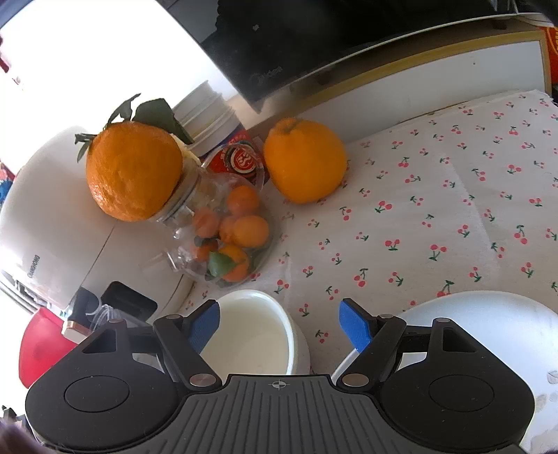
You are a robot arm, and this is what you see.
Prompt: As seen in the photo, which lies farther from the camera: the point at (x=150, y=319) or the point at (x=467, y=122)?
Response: the point at (x=150, y=319)

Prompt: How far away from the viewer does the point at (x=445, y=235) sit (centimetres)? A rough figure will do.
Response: 19 centimetres

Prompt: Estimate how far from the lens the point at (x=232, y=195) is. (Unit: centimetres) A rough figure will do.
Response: 28 centimetres

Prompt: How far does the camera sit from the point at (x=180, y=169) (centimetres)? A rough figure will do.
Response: 23 centimetres

